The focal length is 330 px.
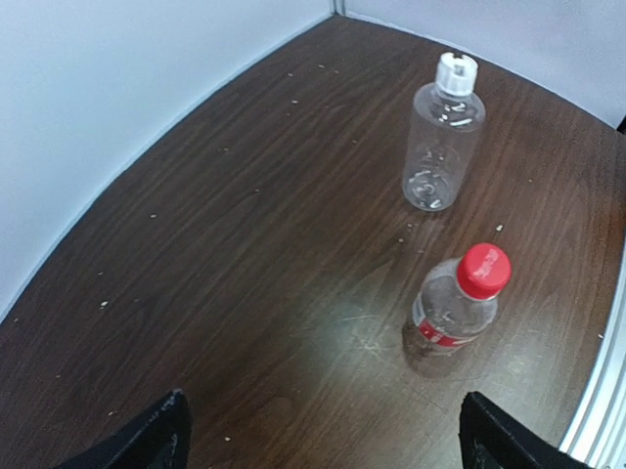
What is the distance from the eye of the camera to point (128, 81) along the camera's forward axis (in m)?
0.418

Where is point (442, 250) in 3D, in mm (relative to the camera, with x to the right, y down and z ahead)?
(134, 7, 350)

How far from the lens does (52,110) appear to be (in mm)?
338

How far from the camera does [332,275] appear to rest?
351 millimetres

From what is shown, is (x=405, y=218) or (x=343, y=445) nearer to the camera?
(x=343, y=445)

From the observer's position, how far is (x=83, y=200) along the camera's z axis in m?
0.453

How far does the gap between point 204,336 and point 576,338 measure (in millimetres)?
414

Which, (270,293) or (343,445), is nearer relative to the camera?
(343,445)

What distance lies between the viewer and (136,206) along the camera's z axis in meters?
0.432

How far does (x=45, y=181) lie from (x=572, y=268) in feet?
2.437

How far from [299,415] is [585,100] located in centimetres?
71.3

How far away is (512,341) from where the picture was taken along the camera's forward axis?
0.960 ft

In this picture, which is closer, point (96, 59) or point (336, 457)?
point (336, 457)

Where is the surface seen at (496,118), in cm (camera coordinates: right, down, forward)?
(27.2, -19.6, 44.0)

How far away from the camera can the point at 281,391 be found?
0.299m

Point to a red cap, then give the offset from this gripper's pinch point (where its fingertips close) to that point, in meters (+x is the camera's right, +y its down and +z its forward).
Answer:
(484, 270), offset (0.091, -0.038, 0.078)

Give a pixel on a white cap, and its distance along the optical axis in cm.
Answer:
(456, 69), 22.7 cm

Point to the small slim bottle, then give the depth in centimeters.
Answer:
(452, 313), 20.5 centimeters

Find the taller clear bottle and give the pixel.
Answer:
[441, 147]

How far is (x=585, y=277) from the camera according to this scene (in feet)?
1.017

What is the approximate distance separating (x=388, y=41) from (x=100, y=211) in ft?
2.023
